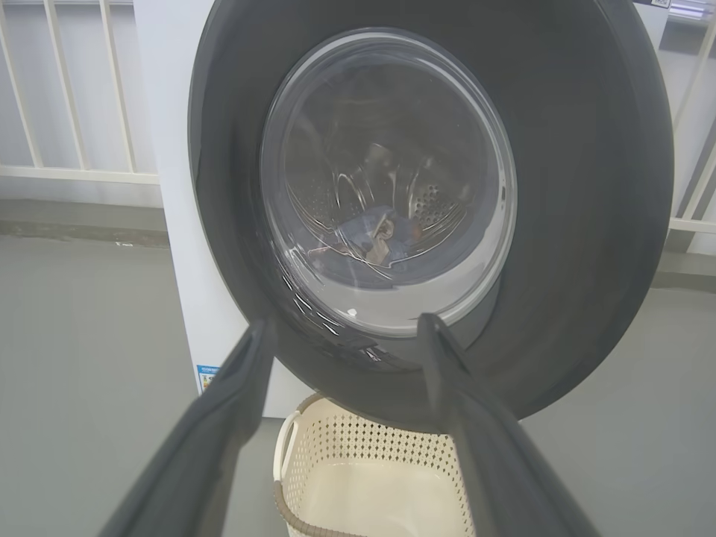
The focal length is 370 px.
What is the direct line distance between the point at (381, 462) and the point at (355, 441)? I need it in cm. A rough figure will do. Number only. 6
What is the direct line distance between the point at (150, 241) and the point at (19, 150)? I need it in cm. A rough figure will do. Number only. 61
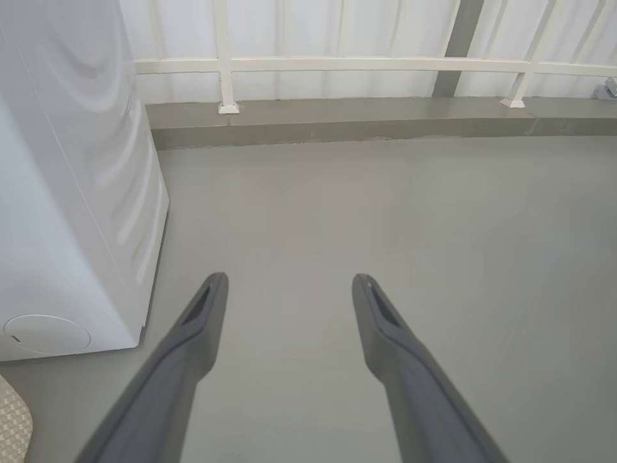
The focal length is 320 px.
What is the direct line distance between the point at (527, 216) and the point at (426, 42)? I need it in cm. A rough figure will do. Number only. 79
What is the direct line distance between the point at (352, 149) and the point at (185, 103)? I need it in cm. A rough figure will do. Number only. 66
